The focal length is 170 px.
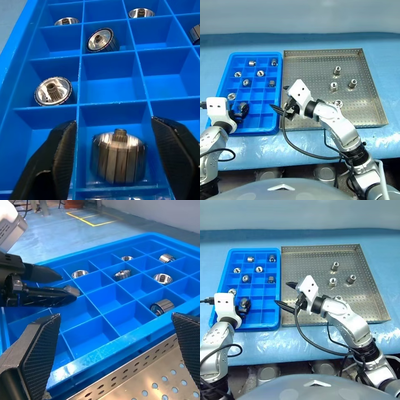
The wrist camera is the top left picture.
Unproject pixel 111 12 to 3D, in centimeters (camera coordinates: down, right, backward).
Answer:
(-12.0, 1.6, -22.3)

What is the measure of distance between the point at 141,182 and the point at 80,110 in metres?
0.067

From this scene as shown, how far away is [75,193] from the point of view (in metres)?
0.095

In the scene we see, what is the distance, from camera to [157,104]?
0.123 metres

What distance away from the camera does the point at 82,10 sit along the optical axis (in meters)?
0.219

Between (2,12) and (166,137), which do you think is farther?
(2,12)

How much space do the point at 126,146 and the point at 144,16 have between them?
0.170 meters

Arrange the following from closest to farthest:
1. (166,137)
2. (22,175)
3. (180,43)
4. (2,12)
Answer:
(22,175), (166,137), (180,43), (2,12)

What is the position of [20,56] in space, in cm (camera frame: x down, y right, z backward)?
(-3.8, -6.9, -14.1)

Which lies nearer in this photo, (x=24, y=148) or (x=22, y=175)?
(x=22, y=175)

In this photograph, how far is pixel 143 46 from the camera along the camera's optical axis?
0.685 ft

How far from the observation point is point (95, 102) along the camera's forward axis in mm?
163

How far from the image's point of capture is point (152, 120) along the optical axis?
0.108 metres

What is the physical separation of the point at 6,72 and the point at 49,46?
0.095 meters

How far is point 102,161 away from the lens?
109 millimetres

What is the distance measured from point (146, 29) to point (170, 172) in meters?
0.168

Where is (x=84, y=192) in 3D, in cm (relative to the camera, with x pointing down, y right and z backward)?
(5.7, -0.9, -9.9)

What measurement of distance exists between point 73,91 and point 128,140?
0.068m

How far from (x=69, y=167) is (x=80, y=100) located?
59 millimetres

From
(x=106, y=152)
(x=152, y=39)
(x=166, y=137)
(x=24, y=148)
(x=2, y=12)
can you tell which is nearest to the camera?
(x=166, y=137)

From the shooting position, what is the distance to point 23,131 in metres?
0.133

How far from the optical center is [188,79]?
0.156 metres

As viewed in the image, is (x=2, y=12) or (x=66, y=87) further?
(x=2, y=12)
